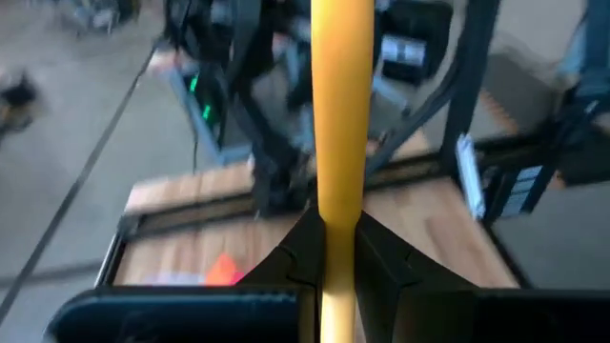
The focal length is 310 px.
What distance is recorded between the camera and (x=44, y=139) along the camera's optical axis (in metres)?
2.886

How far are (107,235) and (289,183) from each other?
176.9cm

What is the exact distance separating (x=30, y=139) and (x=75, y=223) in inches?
61.54

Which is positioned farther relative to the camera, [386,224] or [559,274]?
[559,274]

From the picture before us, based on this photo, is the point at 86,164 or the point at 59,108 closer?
the point at 86,164

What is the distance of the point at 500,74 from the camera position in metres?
2.418

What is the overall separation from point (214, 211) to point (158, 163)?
188.3cm

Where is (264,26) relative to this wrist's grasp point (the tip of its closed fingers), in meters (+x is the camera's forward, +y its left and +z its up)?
(0.132, 0.044, 0.135)

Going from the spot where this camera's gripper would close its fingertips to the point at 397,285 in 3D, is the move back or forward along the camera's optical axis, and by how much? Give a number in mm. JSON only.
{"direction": "back", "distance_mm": 49}

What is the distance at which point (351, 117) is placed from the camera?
0.078 m

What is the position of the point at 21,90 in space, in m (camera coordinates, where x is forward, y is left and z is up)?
(3.294, 3.079, 0.897)

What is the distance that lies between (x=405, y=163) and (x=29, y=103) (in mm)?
4373

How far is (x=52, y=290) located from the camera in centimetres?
169.3

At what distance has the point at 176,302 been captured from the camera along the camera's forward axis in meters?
0.035

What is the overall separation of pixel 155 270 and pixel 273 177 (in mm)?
306

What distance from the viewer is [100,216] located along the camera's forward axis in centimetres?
204.3

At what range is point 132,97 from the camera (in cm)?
321.9

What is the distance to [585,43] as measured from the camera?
54.1 cm

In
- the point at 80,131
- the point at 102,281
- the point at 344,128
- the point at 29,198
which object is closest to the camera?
the point at 344,128

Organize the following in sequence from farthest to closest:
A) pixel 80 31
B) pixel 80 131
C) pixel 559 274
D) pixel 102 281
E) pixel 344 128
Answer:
pixel 80 31 > pixel 80 131 > pixel 559 274 > pixel 102 281 > pixel 344 128

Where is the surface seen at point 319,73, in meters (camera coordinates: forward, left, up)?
(0.077, -0.003, 0.025)

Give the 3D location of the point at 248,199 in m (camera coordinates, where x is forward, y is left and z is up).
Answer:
(0.709, 0.135, -0.058)

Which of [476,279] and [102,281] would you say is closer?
[476,279]

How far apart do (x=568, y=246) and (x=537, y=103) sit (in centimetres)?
117.7

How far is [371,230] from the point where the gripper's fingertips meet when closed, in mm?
25

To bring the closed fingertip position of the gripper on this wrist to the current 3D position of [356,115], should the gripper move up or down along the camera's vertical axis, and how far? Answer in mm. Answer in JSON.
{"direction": "up", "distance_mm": 34}

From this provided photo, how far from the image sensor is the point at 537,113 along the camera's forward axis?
203.2 cm
